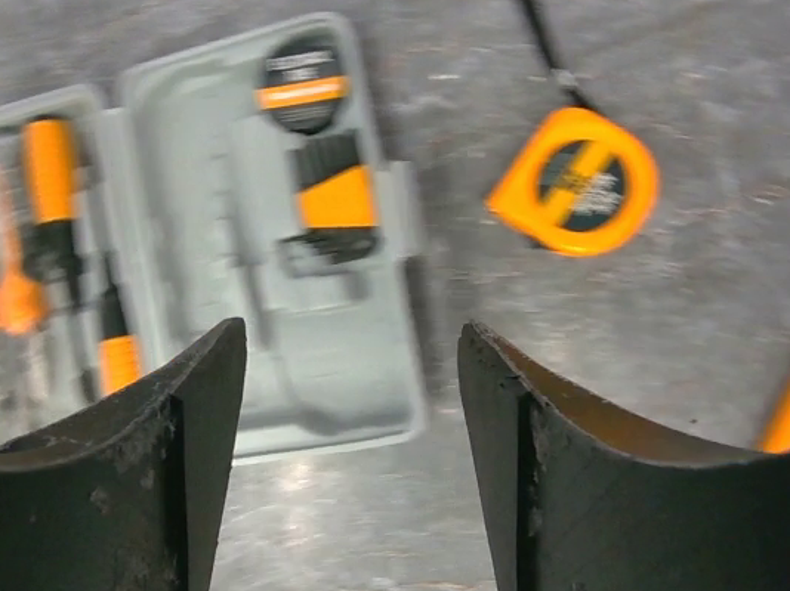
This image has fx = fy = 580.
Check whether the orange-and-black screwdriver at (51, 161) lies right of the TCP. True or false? False.
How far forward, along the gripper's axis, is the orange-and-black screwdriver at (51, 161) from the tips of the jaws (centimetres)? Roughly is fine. Around 15 cm.
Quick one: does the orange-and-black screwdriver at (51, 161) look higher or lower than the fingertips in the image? Higher.
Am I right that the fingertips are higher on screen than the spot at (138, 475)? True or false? True.
